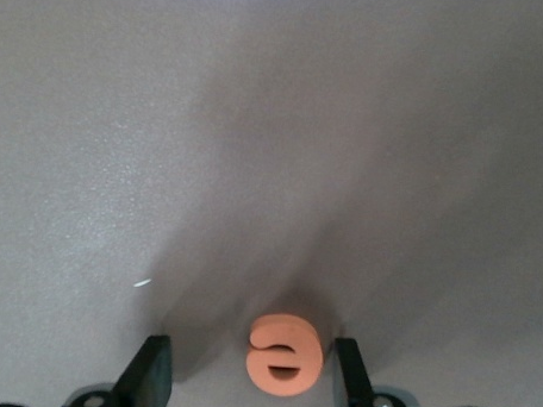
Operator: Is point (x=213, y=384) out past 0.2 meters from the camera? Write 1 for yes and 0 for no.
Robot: 0
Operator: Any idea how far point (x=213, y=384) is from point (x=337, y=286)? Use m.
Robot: The estimated distance from point (x=337, y=286) to point (x=213, y=384) is 0.055 meters.
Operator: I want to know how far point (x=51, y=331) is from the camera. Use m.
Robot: In camera coordinates, point (x=51, y=331) has a depth of 0.160 meters.
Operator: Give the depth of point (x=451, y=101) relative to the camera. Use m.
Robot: The photo places point (x=451, y=101) at a depth of 0.140 meters.
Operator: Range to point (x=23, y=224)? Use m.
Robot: From where the picture was taken, point (x=23, y=224) is about 0.154 meters away.
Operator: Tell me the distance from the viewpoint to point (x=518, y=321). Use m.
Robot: In this image, the depth of point (x=518, y=321) is roughly 0.152 meters.
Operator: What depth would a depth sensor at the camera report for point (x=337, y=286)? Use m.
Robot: Point (x=337, y=286) lies at roughly 0.152 meters from the camera.
